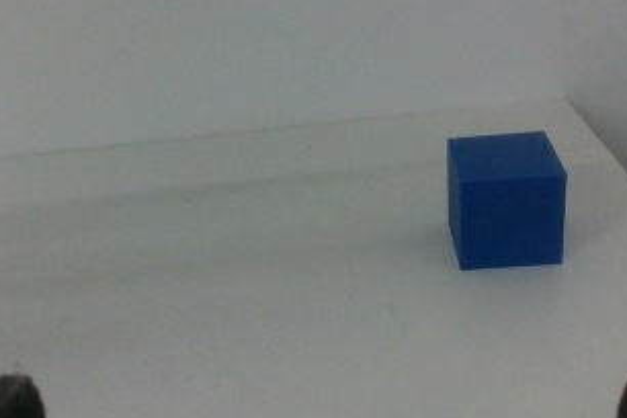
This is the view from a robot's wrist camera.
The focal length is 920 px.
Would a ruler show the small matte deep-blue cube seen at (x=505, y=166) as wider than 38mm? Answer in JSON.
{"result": true}

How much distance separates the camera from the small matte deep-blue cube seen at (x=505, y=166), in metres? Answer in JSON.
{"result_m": 0.448}

